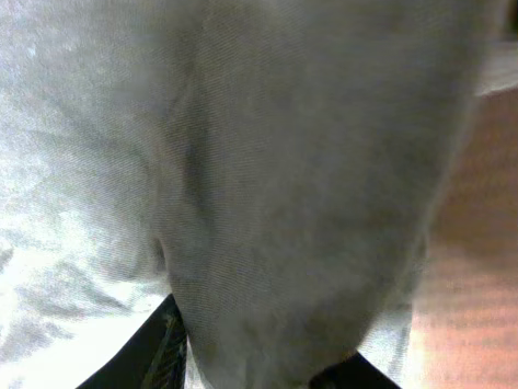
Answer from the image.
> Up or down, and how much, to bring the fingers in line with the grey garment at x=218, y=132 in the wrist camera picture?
Up 45 mm
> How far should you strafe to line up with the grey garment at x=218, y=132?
Left 4 mm
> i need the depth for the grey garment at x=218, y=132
Approximately 96 mm
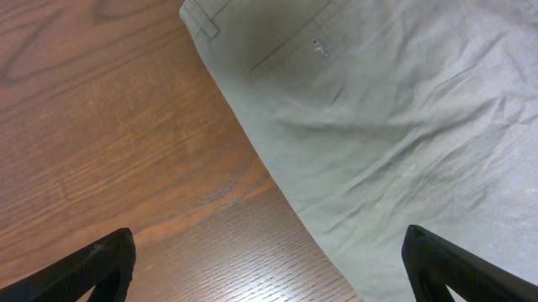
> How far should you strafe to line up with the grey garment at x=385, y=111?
Right 108 mm
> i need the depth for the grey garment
Approximately 251 mm
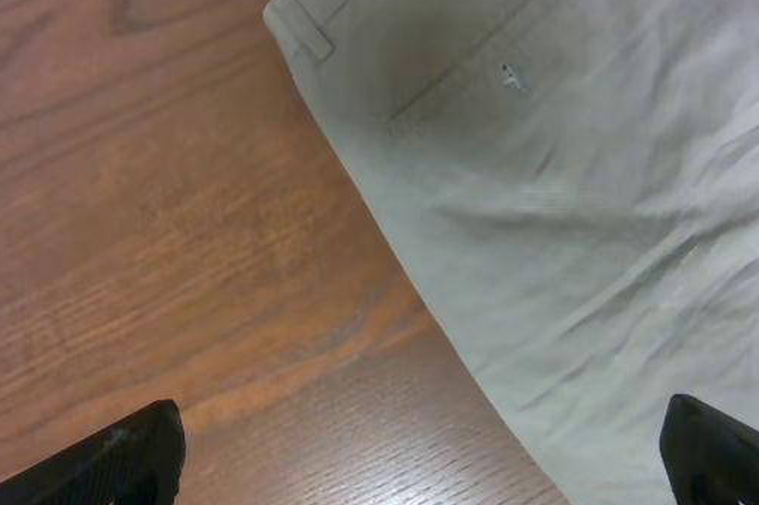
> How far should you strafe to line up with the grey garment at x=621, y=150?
Right 104 mm
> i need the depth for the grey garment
Approximately 252 mm
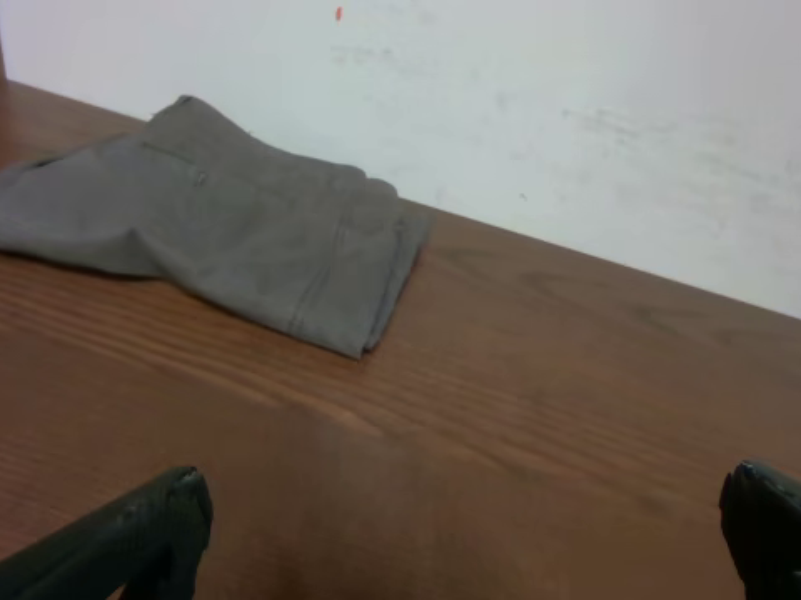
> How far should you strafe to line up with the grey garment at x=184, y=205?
Left 211 mm
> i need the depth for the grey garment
Approximately 402 mm
